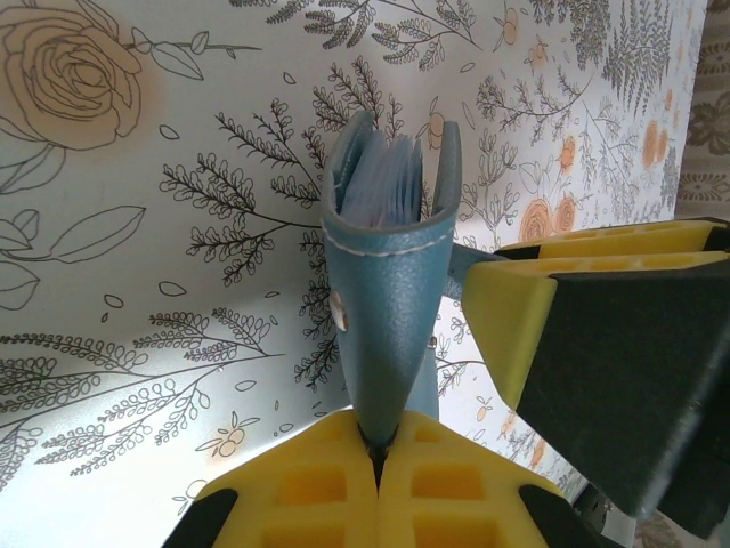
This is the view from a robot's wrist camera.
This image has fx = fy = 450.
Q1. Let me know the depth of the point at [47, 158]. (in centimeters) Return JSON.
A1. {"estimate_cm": 9}

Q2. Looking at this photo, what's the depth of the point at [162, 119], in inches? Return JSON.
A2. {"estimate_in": 4}

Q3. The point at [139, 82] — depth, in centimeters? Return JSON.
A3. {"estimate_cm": 10}

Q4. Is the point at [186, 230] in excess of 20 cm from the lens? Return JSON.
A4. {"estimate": false}

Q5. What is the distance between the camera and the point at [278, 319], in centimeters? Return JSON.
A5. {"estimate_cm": 13}

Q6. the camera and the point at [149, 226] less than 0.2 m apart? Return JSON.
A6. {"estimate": true}

